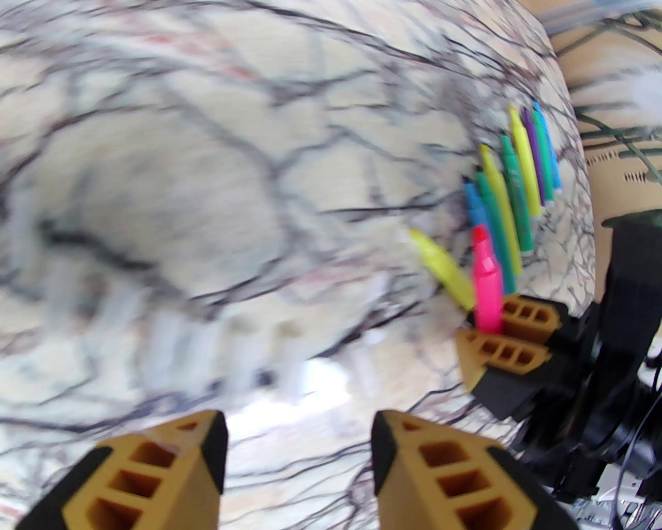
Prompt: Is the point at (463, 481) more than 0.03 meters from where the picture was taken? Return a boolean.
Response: True

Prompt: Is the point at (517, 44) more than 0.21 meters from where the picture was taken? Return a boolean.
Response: True

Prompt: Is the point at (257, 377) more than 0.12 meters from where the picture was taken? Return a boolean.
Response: True

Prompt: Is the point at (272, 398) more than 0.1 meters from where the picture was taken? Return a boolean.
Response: True

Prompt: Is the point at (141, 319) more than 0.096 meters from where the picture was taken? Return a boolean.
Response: True

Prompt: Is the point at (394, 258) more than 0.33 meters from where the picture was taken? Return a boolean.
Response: False

